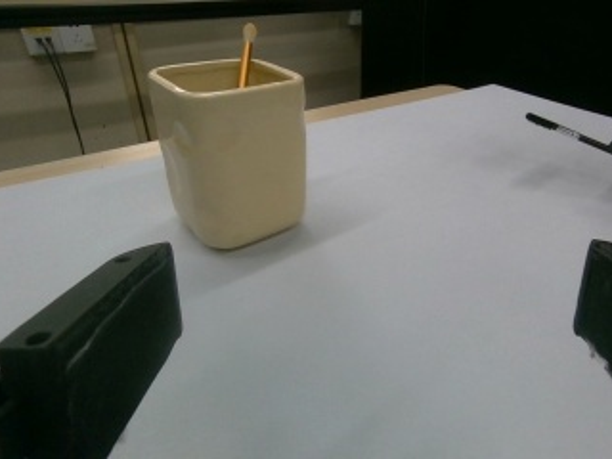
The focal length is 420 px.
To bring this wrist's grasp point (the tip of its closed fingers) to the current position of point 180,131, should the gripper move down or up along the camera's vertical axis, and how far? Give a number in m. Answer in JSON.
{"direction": "up", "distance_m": 0.065}

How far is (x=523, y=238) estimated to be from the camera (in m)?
0.306

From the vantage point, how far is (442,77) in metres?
1.461

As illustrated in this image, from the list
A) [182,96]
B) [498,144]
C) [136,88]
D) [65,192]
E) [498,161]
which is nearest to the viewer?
[182,96]

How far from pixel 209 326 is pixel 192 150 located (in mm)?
102

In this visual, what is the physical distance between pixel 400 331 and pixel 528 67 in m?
1.206

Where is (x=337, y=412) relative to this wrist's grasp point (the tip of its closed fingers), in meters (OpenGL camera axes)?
(-0.003, -0.077, -0.079)

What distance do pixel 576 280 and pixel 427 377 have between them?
13.9 centimetres

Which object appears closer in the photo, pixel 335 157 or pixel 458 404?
pixel 458 404

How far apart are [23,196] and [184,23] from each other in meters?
1.251

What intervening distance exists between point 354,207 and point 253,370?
175 millimetres

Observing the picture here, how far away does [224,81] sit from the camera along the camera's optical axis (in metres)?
0.310

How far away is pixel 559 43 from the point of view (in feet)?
3.414

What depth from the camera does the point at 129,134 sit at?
4.798 ft

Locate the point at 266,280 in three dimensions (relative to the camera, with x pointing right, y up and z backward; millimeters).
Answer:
(-25, -33, -271)

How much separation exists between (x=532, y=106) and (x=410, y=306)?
0.480m

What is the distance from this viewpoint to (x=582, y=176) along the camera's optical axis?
0.390m

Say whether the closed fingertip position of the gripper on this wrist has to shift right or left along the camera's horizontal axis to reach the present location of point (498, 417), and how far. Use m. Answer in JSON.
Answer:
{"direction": "right", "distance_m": 0.071}

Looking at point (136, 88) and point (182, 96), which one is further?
point (136, 88)

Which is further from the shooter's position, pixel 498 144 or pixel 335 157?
pixel 498 144

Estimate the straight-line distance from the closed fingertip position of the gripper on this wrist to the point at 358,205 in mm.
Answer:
239

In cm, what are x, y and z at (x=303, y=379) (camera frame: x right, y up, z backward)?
(-0.1, -7.5, -20.7)

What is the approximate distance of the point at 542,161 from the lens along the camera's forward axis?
419 mm

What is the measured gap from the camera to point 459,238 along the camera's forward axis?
307 millimetres

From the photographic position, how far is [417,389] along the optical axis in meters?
0.199

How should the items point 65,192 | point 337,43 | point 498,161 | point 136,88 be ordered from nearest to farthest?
point 65,192, point 498,161, point 136,88, point 337,43

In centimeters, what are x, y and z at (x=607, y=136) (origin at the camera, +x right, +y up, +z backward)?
(36.7, 11.3, -47.7)
